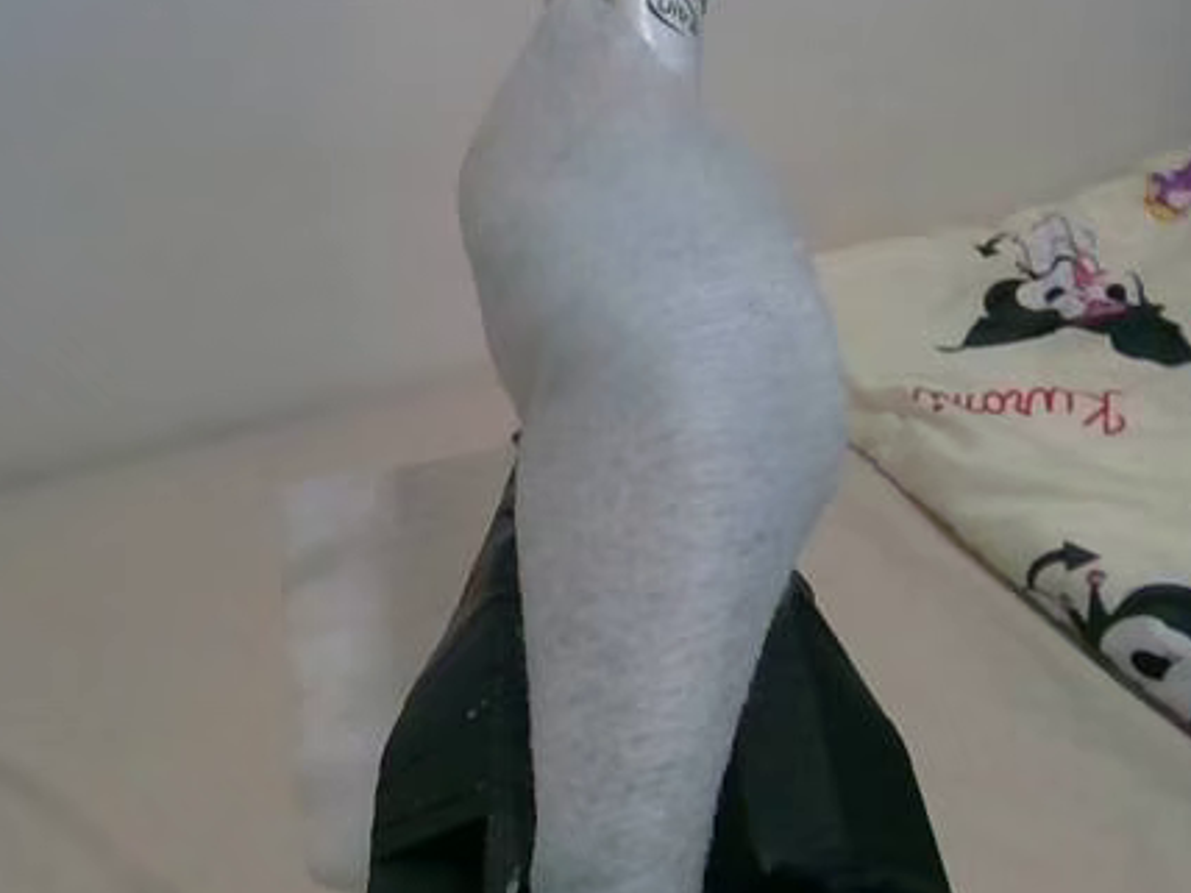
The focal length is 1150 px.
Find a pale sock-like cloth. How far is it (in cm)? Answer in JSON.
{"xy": [644, 285], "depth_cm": 7.4}
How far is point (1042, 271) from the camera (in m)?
0.959
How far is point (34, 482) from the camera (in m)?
0.889
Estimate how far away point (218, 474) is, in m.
0.881
